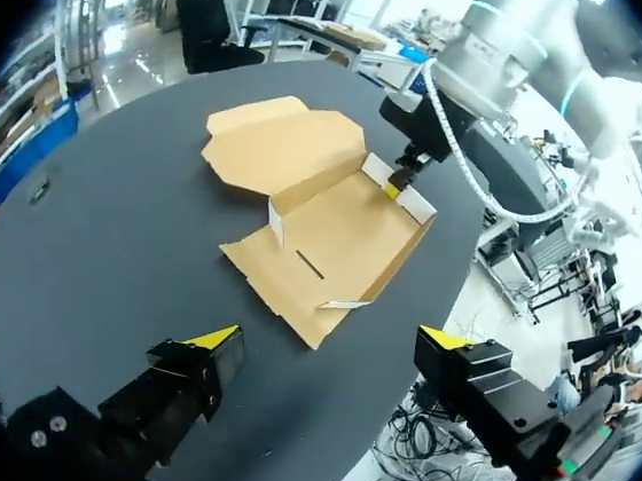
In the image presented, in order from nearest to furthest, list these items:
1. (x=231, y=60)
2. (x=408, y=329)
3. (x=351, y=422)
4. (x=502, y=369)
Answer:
1. (x=502, y=369)
2. (x=351, y=422)
3. (x=408, y=329)
4. (x=231, y=60)

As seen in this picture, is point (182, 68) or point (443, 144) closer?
point (443, 144)

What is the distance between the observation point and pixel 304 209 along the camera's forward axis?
0.307 meters

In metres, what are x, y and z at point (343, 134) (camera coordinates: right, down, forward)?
(0.035, -0.171, 0.360)

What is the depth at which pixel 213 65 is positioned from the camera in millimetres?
1149

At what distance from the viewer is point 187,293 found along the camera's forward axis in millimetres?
214

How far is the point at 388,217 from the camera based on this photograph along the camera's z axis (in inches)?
13.74

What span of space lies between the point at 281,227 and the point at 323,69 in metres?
0.636

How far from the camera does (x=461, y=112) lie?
0.197 m

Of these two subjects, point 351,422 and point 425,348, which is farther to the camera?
point 351,422

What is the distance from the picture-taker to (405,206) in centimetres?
36.5

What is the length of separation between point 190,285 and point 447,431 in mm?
1200

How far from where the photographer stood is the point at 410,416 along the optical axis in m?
0.787

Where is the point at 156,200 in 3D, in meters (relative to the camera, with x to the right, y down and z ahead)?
(-0.209, -0.052, 0.252)

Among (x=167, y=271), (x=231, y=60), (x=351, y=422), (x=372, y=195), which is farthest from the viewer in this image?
(x=231, y=60)

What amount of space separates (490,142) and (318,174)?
1031 mm

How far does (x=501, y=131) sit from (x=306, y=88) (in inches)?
57.84

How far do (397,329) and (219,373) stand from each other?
9.19 inches

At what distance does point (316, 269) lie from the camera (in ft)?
0.887

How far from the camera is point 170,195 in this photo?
0.857ft

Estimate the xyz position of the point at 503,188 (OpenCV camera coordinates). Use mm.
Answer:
(881, -262, 902)

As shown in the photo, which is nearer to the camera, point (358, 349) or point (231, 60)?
point (358, 349)

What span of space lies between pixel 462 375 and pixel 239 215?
0.271 meters
